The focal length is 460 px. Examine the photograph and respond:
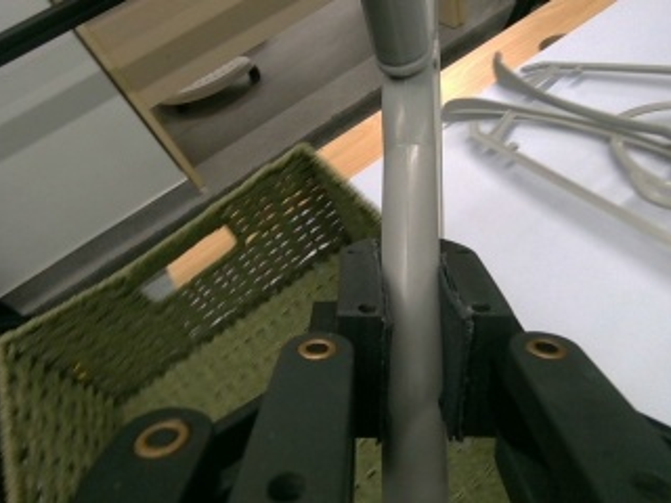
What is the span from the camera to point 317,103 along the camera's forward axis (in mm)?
1666

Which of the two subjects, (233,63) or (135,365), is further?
(233,63)

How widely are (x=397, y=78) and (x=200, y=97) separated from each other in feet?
6.084

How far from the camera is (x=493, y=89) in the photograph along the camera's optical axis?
0.502 metres

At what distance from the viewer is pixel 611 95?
44.7 centimetres

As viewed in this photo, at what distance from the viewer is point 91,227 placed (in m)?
1.431

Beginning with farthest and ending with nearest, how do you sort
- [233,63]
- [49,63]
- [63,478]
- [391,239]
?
[233,63]
[49,63]
[63,478]
[391,239]

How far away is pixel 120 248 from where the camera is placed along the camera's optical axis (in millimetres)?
1484

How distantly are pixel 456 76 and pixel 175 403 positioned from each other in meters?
0.486

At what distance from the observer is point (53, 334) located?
33.2cm

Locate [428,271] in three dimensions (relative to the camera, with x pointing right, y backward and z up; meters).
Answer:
(0.020, -0.094, -0.004)

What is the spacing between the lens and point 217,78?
5.786ft

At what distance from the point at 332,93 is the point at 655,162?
1424 mm

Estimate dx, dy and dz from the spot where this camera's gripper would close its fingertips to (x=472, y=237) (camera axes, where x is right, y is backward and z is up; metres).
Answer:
(0.106, -0.283, 0.019)

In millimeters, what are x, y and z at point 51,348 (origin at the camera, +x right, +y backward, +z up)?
(-206, -338, -71)

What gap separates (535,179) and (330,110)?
4.275 ft

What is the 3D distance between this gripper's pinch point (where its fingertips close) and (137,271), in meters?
0.277

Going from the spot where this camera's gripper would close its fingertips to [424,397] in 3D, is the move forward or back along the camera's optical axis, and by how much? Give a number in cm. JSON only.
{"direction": "back", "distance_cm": 2.6}

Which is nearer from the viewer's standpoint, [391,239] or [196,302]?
[391,239]

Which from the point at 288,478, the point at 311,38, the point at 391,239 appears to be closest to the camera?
the point at 288,478

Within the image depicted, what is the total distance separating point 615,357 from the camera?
0.993ft

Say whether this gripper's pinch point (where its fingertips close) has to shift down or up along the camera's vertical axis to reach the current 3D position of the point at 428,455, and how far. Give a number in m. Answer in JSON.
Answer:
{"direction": "down", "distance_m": 0.031}

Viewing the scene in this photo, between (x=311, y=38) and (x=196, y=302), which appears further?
(x=311, y=38)

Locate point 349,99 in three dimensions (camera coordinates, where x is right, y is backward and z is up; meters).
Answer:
(0.051, -1.630, 0.545)

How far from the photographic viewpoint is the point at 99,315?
345mm

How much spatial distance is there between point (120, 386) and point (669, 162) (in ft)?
1.669

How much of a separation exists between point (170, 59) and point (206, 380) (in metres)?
1.170
